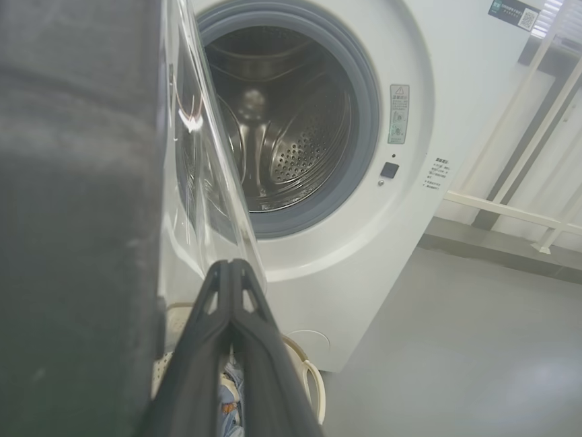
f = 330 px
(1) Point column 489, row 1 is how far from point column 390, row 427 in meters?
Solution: 0.698 m or so.
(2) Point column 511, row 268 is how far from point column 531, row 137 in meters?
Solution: 0.517 m or so.
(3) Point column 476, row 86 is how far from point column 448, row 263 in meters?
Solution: 1.092 m or so.
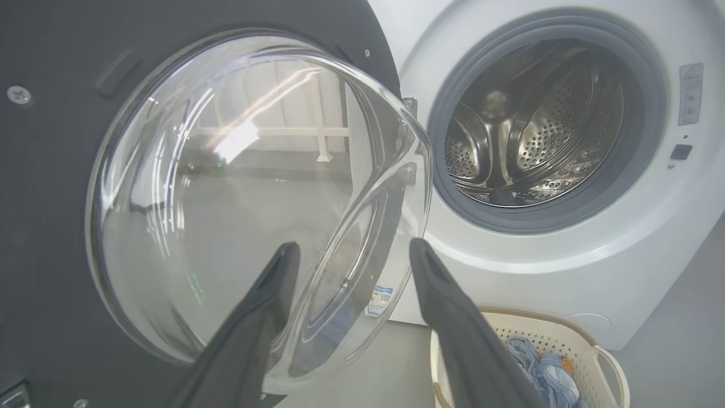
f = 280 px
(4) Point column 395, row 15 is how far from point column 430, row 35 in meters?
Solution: 0.052 m or so.
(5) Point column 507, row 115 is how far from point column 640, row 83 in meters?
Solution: 0.342 m or so.
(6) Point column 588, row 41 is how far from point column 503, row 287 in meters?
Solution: 0.412 m or so.
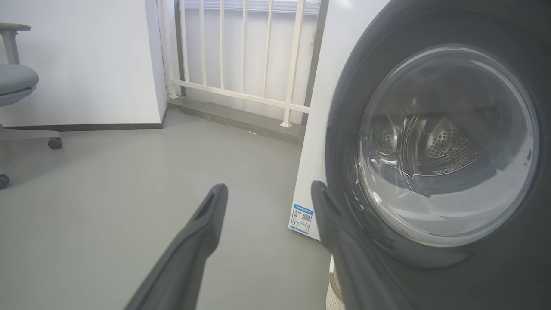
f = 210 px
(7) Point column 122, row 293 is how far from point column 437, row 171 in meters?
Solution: 0.819 m or so.
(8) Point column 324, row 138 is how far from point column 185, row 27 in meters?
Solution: 1.407 m or so.
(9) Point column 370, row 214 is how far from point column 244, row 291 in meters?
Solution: 0.382 m or so.
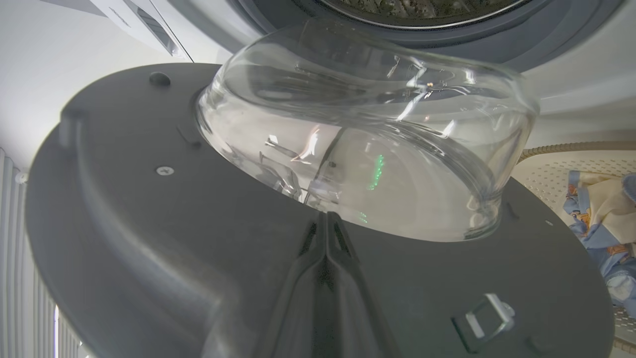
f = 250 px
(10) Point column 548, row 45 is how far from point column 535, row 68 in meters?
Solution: 0.044 m or so.
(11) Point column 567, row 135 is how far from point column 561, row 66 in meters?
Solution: 0.161 m or so.
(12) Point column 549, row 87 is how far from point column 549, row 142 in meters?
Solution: 0.151 m or so.
